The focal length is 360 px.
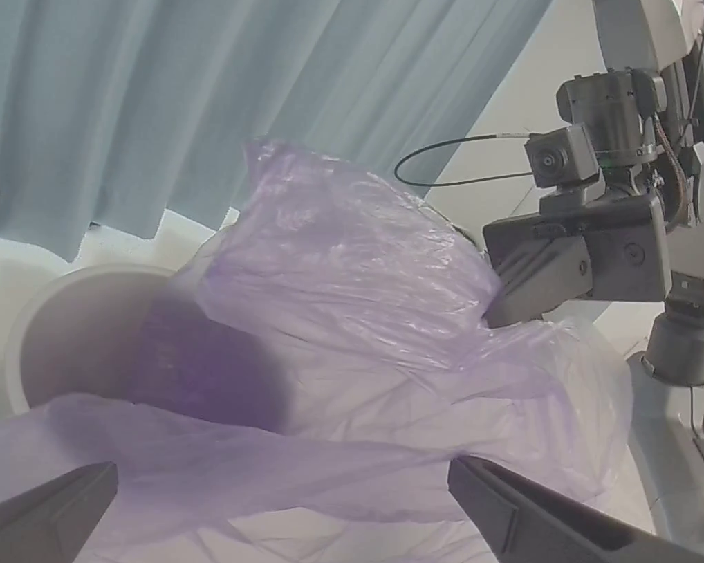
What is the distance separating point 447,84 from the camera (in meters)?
1.481

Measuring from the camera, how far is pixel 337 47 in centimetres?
77.6

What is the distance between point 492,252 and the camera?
0.222 m

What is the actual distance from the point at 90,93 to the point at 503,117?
2566 millimetres

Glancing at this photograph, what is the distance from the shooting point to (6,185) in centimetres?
36.7

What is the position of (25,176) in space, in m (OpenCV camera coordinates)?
(-0.469, -0.163, 0.375)

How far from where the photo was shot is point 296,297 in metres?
0.114

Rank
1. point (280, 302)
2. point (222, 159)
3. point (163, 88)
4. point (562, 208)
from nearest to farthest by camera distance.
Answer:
point (280, 302) < point (562, 208) < point (163, 88) < point (222, 159)

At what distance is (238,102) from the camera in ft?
2.169

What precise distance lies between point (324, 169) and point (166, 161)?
22.13 inches

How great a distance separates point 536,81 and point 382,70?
1.809 metres

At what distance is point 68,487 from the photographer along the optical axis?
0.192 ft

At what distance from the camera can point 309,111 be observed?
855mm

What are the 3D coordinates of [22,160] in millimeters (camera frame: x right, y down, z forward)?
(-463, -184, 361)

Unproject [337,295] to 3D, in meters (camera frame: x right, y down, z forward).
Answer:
(-0.005, 0.005, 0.116)

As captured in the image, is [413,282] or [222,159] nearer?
[413,282]

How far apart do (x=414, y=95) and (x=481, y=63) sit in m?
0.713

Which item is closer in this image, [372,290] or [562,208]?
[372,290]

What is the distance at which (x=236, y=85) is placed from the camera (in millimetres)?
640

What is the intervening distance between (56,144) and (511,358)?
56.9 cm

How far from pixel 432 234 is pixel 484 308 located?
0.124 ft

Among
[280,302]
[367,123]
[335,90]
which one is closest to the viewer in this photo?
[280,302]

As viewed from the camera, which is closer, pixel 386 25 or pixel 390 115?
pixel 386 25
